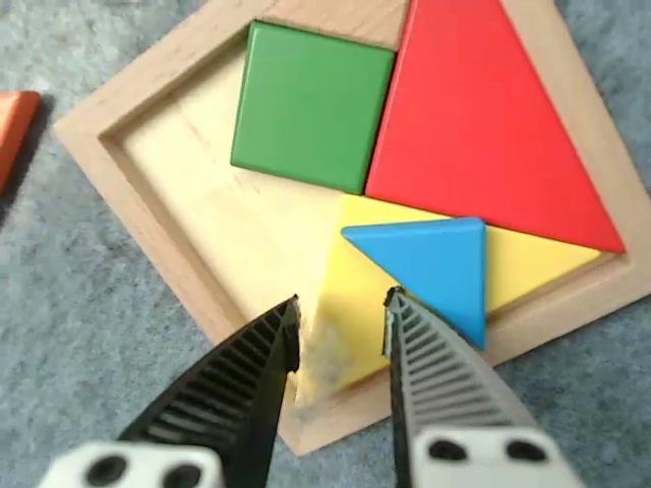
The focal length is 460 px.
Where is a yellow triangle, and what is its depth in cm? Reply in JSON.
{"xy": [529, 268], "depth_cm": 11.9}
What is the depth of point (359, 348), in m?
0.130
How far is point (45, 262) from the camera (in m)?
0.144
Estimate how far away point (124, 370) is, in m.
0.152
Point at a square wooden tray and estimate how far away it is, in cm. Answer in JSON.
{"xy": [113, 107], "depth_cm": 11.9}
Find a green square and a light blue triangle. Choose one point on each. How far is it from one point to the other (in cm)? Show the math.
Green square: at (310, 107), depth: about 11.2 cm
Light blue triangle: at (433, 264), depth: about 11.5 cm
Gap across the image: about 4.9 cm
Depth gap = 11.5 - 11.2 = 0.3 cm
Total distance = sqrt(gap across the image^2 + depth gap^2) = sqrt(4.9^2 + 0.3^2) = 4.9 cm
